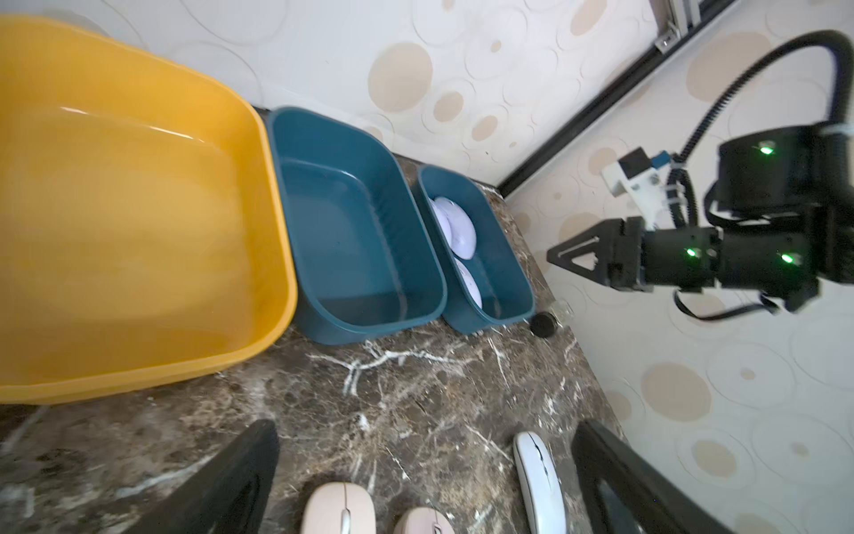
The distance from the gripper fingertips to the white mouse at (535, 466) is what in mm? 331
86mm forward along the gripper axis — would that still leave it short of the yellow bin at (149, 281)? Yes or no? yes
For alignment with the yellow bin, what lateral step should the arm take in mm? left by 202
